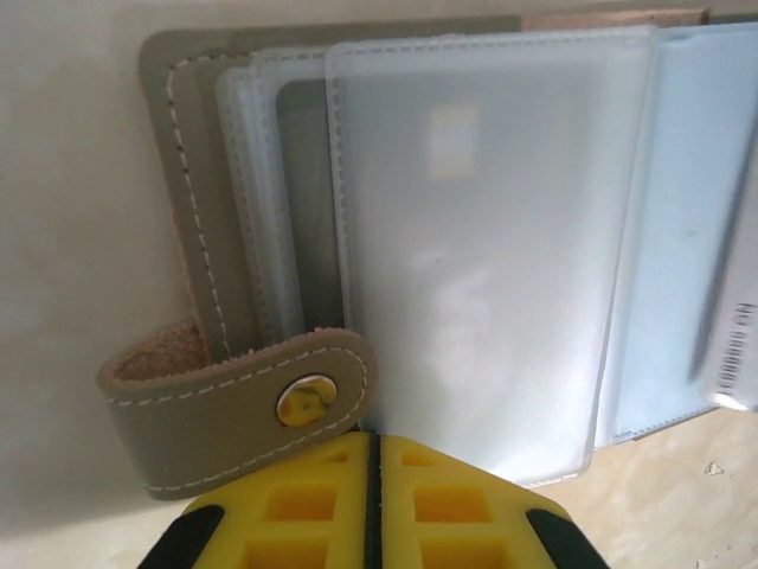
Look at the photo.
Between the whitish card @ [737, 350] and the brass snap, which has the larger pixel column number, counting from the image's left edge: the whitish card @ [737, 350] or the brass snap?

the whitish card

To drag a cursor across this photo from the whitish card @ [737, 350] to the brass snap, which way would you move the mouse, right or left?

left

